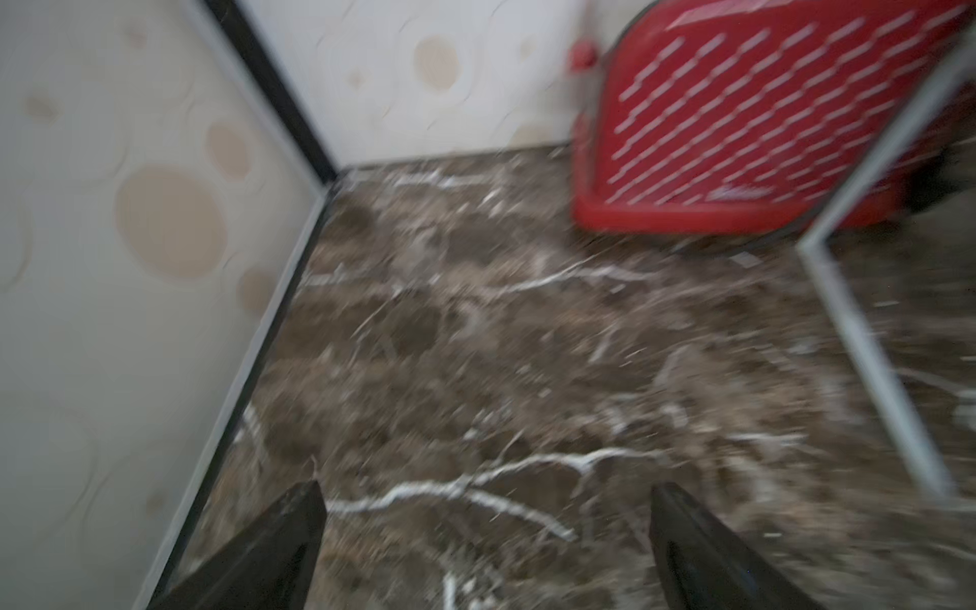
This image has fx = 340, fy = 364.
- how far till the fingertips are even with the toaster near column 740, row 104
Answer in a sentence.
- Projected onto the approach axis, the distance from the fingertips to the toaster near column 740, row 104 comes to 0.214 m.
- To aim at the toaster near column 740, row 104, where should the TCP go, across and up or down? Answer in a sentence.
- Lining up the fingers on the toaster near column 740, row 104 means moving them 0.182 m to the right and 0.097 m up.
